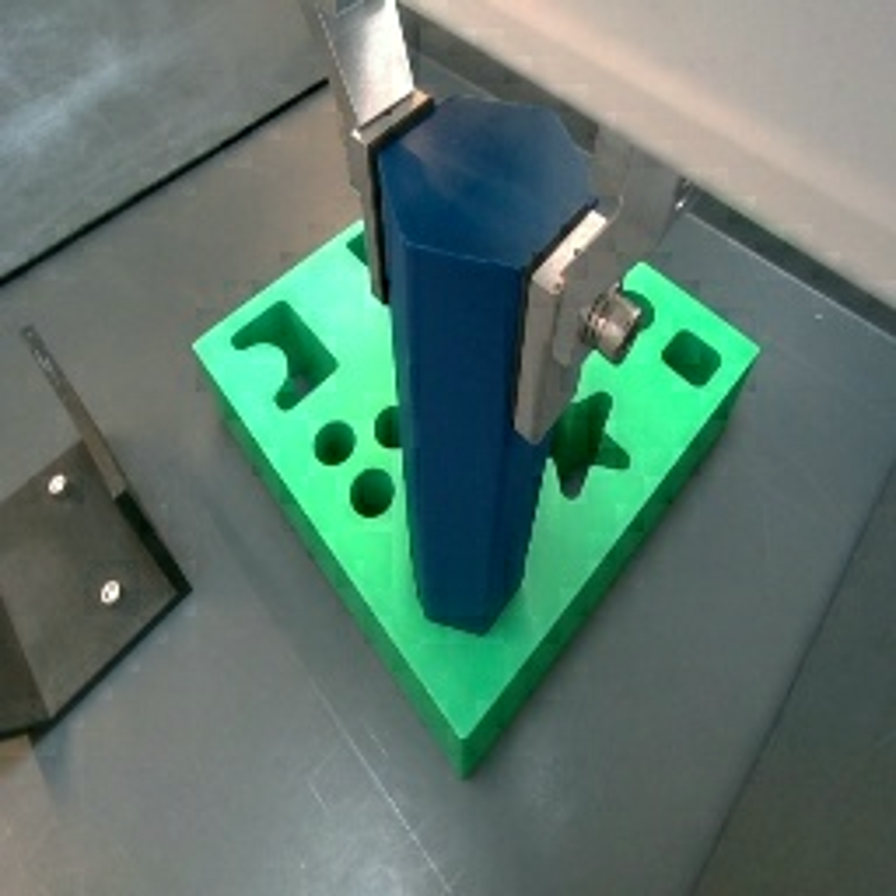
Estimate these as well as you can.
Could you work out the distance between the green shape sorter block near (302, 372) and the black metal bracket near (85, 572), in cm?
About 15.5 centimetres
